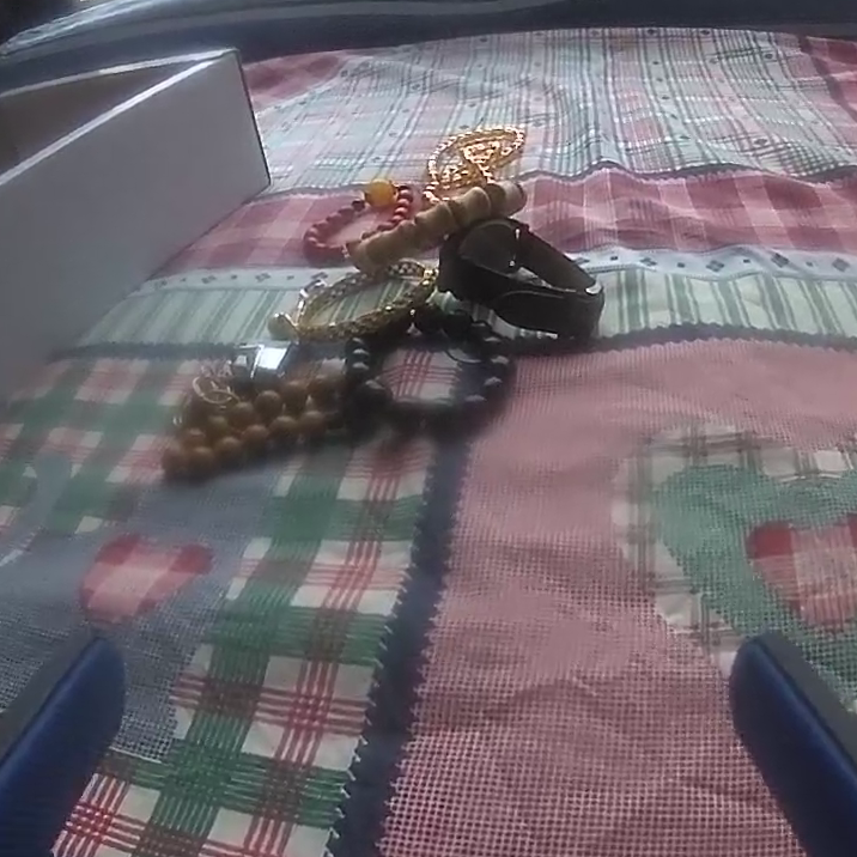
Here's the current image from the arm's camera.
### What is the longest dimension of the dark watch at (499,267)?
7.1 cm.

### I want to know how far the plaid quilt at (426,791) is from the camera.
16.5 cm.

